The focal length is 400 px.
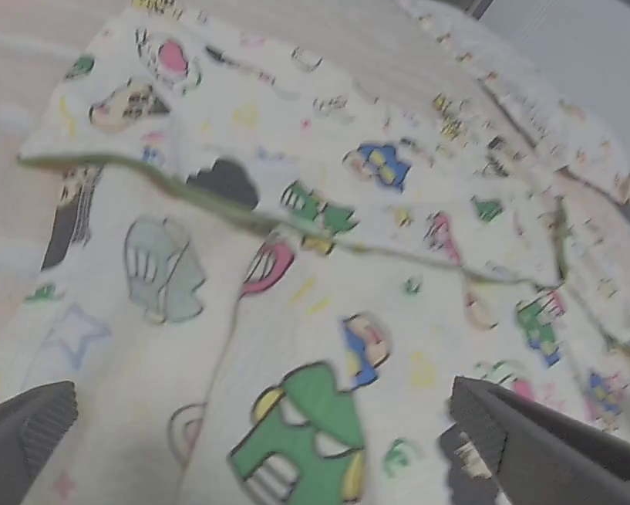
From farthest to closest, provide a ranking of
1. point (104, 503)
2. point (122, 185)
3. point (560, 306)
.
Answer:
point (560, 306)
point (122, 185)
point (104, 503)

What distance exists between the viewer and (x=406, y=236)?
0.246 meters

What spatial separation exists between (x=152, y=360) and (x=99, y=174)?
0.087 meters

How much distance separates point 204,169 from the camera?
0.634 feet

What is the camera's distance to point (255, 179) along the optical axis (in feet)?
0.704

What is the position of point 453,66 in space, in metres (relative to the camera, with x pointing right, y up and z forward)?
(0.304, 0.384, 0.780)

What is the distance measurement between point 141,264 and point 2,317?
5.4 cm

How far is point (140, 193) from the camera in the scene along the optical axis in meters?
0.161

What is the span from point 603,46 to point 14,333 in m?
1.376

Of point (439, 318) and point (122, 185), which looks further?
point (439, 318)

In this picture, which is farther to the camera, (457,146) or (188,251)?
(457,146)

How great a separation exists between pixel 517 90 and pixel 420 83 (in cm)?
30.8

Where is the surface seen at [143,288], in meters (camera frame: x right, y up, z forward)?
(-0.062, -0.014, 0.138)

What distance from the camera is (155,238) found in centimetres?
15.5

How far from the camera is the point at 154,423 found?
0.114 metres

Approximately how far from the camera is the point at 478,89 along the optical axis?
757 mm

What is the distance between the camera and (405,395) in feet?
0.600

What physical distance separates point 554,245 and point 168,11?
16.47 inches

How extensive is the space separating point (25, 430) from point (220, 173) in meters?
0.151

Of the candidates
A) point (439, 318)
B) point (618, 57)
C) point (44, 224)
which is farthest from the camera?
point (618, 57)

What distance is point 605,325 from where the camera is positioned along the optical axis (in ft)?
1.135

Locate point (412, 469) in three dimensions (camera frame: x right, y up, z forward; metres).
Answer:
(0.041, -0.090, 0.158)

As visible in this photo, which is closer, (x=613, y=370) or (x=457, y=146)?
(x=613, y=370)
